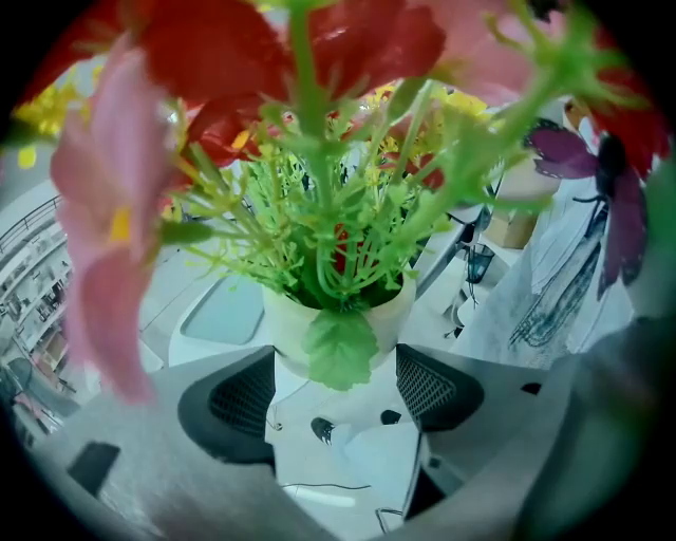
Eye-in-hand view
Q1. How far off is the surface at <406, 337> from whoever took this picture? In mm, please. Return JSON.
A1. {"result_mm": 986}

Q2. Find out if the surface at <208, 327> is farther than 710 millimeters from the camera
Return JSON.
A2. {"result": false}

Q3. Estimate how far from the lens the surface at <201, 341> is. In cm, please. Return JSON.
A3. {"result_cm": 27.5}

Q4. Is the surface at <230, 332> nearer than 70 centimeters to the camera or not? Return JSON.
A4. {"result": true}

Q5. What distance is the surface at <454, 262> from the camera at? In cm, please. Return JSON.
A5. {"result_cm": 98.1}

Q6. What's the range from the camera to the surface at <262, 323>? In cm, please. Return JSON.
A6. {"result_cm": 32.6}

